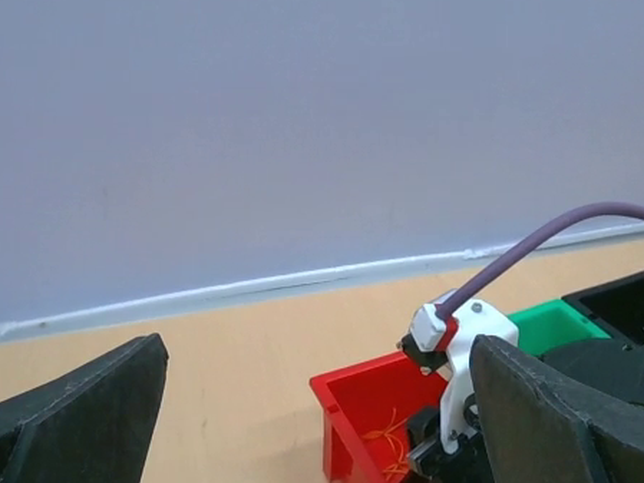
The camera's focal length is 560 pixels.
If you stretched a string from the spot at (x=459, y=390) straight to the spot at (x=95, y=311), how long would it be, in centimeters? about 45.3 centimeters
Please verify whether the lens is less than 30 centimeters from the spot at (x=306, y=420). True or false? false
Checking: how far is the spot at (x=95, y=311) from my camera right now, in centimeters? about 60.8 centimeters
farther from camera: the spot at (x=486, y=58) or the spot at (x=459, y=390)? the spot at (x=486, y=58)
need distance the spot at (x=353, y=121) to the spot at (x=260, y=30)
(in centimeters) about 12.7 centimeters
is the spot at (x=353, y=121) nearer to camera compared to the spot at (x=633, y=419)
True or false? false
